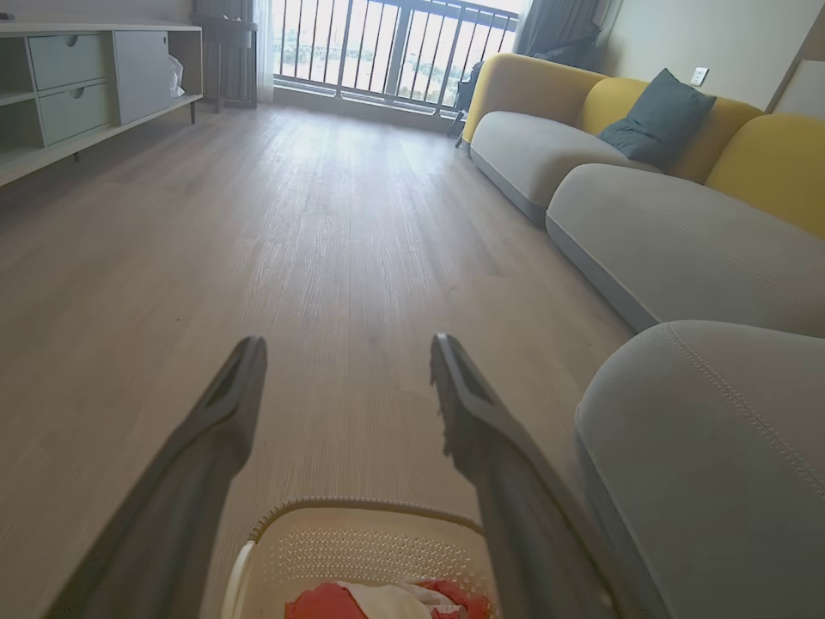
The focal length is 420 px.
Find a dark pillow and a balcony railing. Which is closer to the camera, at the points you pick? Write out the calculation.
Dark pillow: pixel (662, 115), depth ≈ 168.1 cm
Balcony railing: pixel (398, 51), depth ≈ 328.2 cm
Depths: 168.1 < 328.2
Closer to the camera: dark pillow
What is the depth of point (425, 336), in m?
1.030
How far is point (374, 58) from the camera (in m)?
3.322
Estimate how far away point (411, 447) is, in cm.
74.7
